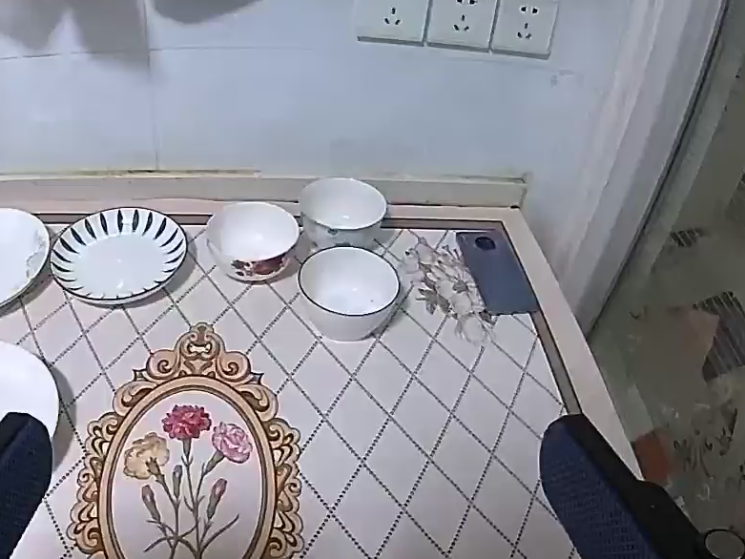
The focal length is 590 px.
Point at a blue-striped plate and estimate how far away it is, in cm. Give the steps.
Pixel: (119, 256)
Endpoints: (53, 274), (187, 237)
Size in pixels = sqrt((187 - 53)**2 + (274 - 237)**2) = 139 px
Real size ~ 18.5 cm
Depth = focal length * real size / size in pixels = 590 * 18.5 / 139 = 78.5 cm
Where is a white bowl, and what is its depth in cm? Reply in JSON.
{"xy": [343, 213], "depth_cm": 75.5}
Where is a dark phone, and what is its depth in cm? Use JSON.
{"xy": [498, 272], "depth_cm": 76.2}
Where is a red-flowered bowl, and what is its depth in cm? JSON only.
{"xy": [253, 238], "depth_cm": 74.3}
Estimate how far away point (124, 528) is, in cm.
47.6
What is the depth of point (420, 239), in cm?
81.8
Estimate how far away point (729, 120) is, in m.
0.64
